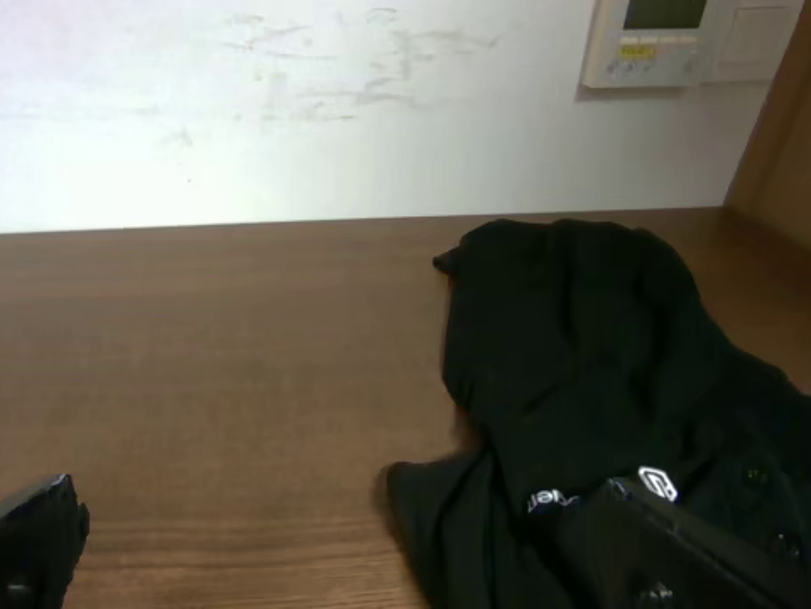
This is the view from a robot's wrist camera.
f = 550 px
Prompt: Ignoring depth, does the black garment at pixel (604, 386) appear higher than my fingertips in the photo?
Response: yes

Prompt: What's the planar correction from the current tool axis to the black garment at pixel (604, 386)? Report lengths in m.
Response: 0.173 right, 0.125 down

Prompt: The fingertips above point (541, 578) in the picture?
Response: yes

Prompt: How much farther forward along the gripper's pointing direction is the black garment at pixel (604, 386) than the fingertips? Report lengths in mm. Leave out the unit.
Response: 229

